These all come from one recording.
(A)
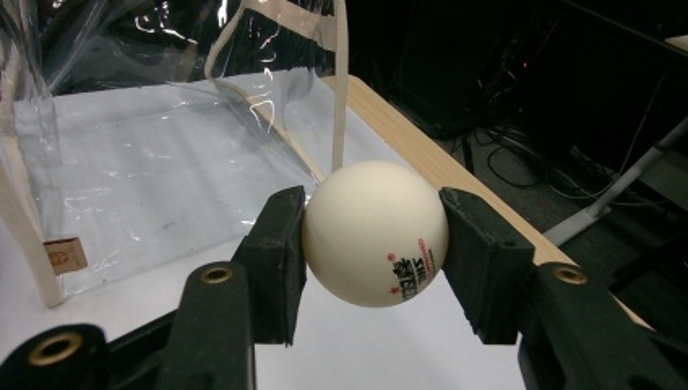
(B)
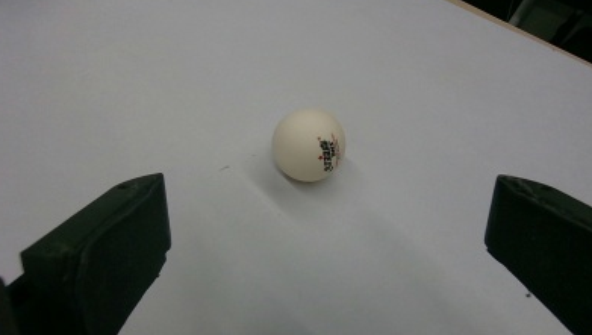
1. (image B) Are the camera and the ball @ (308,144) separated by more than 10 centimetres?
yep
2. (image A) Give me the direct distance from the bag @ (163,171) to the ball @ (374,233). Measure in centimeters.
The bag @ (163,171) and the ball @ (374,233) are 32.6 centimetres apart.
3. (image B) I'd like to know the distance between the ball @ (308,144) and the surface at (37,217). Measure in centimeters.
Taking depth into account, the ball @ (308,144) and the surface at (37,217) are 13.0 centimetres apart.
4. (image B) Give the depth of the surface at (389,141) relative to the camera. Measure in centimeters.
Seen from the camera, the surface at (389,141) lies at a depth of 22.1 centimetres.
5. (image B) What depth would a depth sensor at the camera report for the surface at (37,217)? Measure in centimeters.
The z-distance from the camera to the surface at (37,217) is 15.1 centimetres.
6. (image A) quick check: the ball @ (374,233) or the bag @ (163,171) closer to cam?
Of the ball @ (374,233) and the bag @ (163,171), the shallower in depth is the ball.
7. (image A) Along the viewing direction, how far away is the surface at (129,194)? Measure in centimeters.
The surface at (129,194) appears at a camera distance of 32.1 centimetres.
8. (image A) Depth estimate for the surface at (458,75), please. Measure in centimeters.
The estimated depth of the surface at (458,75) from the camera is 146.7 centimetres.
